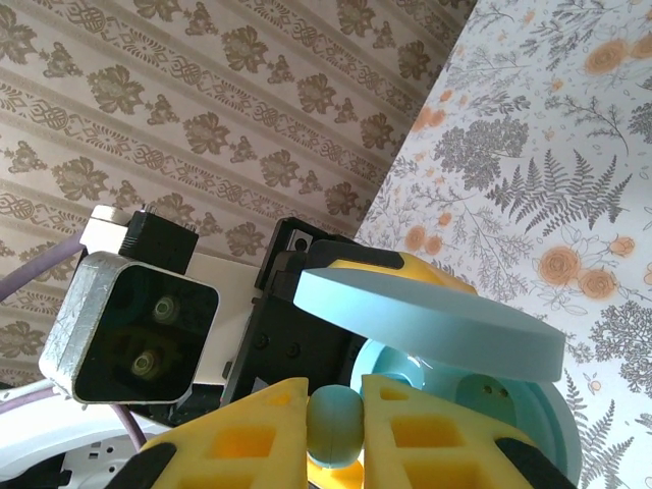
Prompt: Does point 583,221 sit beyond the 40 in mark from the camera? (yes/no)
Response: No

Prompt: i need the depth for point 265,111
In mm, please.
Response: 655 mm, roughly.

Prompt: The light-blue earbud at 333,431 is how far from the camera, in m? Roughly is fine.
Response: 0.08 m or so.

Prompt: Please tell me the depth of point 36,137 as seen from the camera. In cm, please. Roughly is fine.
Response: Estimated at 55 cm.

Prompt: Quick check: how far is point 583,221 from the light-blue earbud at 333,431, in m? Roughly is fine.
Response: The distance is about 0.41 m.

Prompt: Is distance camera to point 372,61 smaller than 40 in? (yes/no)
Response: Yes

